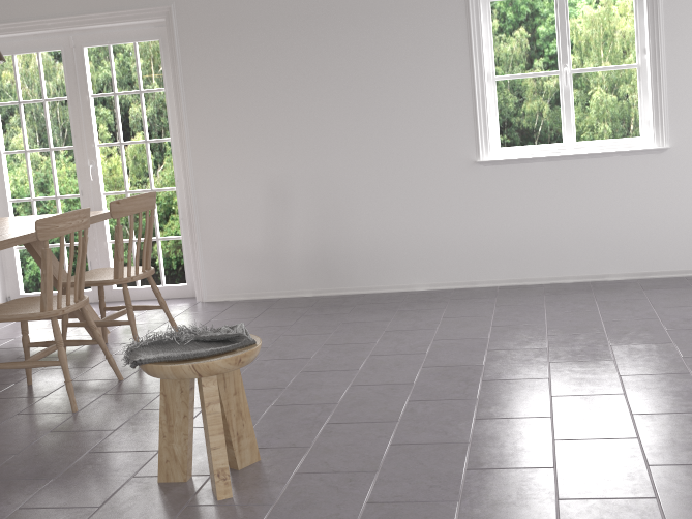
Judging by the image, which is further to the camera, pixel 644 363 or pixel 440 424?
pixel 644 363

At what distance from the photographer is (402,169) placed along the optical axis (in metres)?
6.18

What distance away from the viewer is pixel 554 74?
6.06m

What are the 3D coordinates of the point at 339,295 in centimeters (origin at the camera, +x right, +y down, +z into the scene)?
(-4, 25, 640)

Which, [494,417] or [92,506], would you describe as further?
[494,417]

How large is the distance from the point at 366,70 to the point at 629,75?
1753 millimetres

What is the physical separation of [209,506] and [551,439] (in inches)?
48.7

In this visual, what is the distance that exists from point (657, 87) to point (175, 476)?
4042mm

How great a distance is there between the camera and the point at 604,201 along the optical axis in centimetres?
594

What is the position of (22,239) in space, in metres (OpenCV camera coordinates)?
(-1.72, -0.11, 4.98)

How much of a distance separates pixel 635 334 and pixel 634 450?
1.58m

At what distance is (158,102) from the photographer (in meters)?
6.66

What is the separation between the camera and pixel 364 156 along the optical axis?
6.21 meters

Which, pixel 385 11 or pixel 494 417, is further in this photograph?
pixel 385 11

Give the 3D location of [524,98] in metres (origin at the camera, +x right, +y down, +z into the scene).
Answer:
(1.22, -1.09, 6.14)

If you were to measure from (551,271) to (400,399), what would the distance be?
2.45 meters

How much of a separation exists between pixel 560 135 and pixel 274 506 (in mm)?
3888

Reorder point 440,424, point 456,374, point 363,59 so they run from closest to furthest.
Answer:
point 440,424 < point 456,374 < point 363,59

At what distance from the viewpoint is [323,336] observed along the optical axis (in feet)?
17.2

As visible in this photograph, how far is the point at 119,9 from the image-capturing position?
6.37 meters

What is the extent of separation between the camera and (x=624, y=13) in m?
5.91

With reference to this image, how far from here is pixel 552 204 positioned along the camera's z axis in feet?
19.7

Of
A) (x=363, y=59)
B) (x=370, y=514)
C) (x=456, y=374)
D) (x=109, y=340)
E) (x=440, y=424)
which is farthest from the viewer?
(x=363, y=59)
